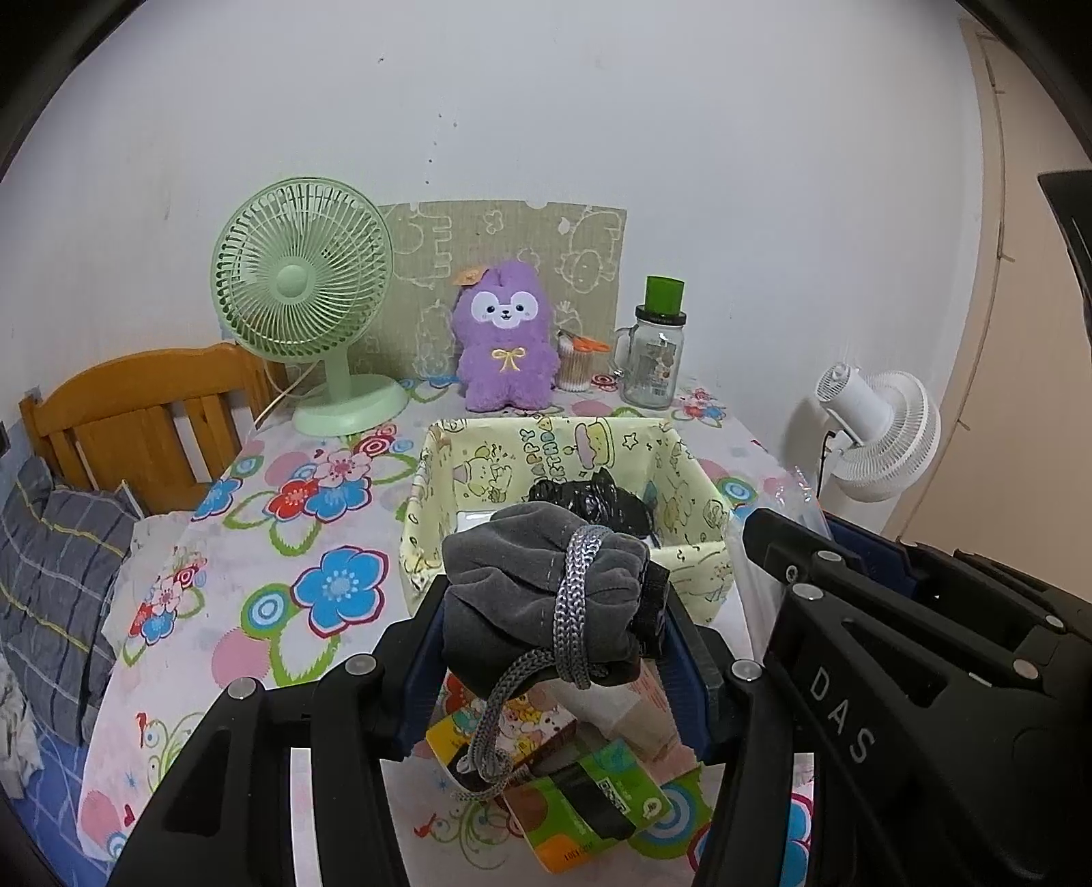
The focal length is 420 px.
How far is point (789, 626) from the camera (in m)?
0.068
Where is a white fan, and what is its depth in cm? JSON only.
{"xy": [885, 445], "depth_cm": 60.5}
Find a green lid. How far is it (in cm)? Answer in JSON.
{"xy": [661, 291], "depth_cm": 50.6}
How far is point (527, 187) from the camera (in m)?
0.513
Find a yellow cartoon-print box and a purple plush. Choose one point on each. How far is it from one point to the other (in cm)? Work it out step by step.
Yellow cartoon-print box: pixel (476, 463), depth ≈ 33.7 cm
Purple plush: pixel (502, 318), depth ≈ 52.9 cm
Gap across the image ≈ 19.9 cm
Depth gap = 52.9 - 33.7 = 19.2 cm
Distance = √(gap across the image² + depth gap²) = √(19.9² + 19.2²) = 27.7 cm
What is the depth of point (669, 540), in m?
0.317
